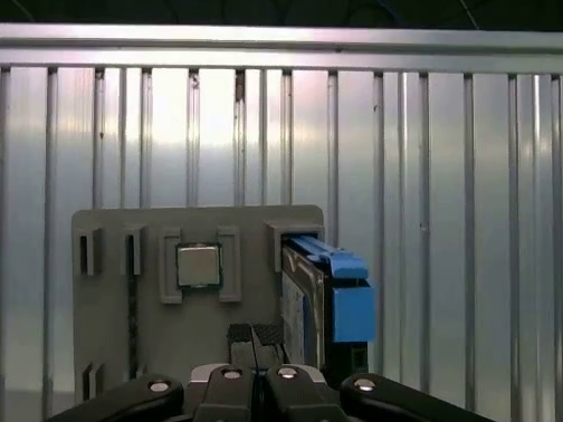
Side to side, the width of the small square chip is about 1.3 in.
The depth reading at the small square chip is 13.9 in.
